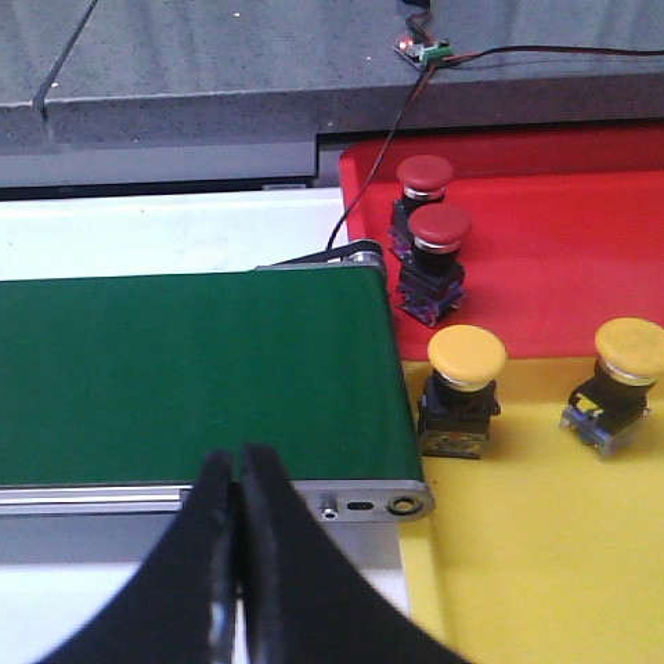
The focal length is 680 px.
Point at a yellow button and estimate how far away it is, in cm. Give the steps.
Location: (465, 353)
Opposite edges: (428, 354), (505, 354)
Size in the image = 505 - 428 = 77 px
Physical size ≈ 3.7 cm
Distance = focal length * physical size / size in the image = 680 * 3.7 / 77 = 32.7 cm
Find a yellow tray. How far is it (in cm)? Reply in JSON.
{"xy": [545, 559], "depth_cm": 33.8}
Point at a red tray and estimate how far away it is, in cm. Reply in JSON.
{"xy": [573, 248], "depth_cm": 50.4}
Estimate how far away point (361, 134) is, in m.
0.56
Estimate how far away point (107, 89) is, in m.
0.55
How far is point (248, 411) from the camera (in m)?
0.34
